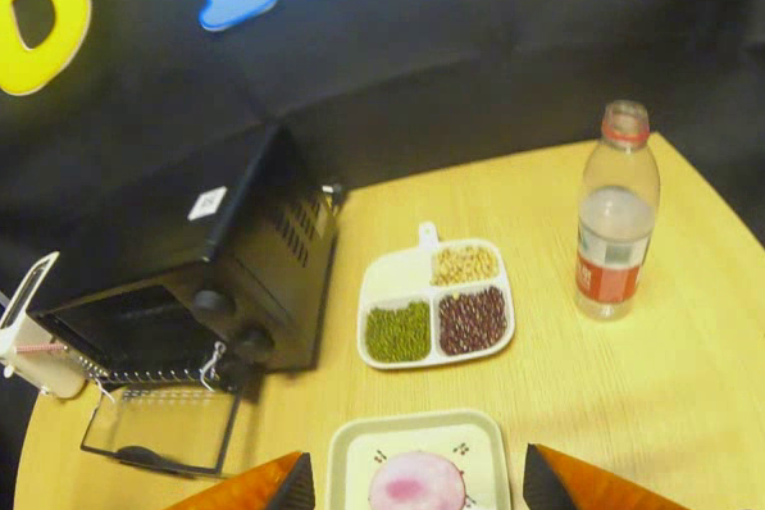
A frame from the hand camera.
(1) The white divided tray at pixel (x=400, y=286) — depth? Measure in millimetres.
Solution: approx. 442 mm
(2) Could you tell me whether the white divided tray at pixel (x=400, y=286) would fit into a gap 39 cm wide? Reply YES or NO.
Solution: YES
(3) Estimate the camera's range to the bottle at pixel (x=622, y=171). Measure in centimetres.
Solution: approx. 23.7 cm
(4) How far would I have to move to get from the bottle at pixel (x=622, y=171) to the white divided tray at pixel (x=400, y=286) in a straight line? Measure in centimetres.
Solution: approx. 26.9 cm
